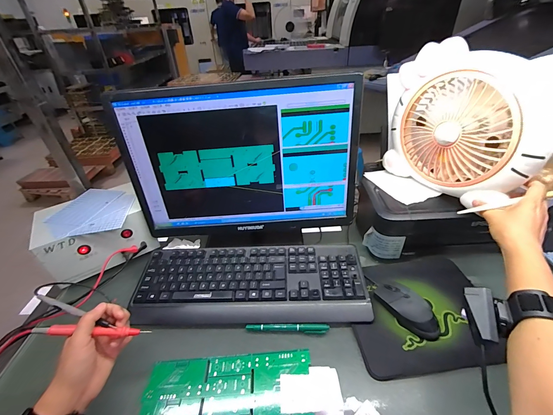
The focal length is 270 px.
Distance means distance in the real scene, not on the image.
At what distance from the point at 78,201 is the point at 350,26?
2620 mm

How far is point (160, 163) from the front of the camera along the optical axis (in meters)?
0.508

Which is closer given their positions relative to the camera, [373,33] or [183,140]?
[183,140]

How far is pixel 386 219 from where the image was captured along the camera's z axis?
513 millimetres

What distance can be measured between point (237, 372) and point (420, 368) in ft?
0.882

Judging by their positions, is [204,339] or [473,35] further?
[473,35]

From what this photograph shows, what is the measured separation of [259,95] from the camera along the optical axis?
44.9cm

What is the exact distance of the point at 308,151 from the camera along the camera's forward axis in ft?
1.631

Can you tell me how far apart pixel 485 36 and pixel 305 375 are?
8.554 feet

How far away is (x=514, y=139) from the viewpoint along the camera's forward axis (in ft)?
1.314

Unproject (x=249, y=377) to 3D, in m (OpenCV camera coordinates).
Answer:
(-0.036, 0.227, 0.356)

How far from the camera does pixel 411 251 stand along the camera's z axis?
1.797ft

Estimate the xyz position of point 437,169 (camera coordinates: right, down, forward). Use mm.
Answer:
(314, -74, 519)

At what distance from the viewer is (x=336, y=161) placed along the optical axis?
51.0 centimetres

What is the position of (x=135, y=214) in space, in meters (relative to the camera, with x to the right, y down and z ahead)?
(-0.298, 0.014, 0.564)

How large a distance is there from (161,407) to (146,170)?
1.288 feet

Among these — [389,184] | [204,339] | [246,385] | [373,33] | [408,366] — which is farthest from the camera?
[373,33]

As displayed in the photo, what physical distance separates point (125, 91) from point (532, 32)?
2.536 m

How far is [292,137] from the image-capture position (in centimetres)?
48.2

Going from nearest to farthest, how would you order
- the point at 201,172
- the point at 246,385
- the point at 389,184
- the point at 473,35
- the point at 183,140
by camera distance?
the point at 246,385 < the point at 201,172 < the point at 389,184 < the point at 183,140 < the point at 473,35

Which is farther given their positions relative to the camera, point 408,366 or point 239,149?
point 239,149

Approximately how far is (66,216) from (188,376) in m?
0.435

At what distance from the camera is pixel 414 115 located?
0.529 metres
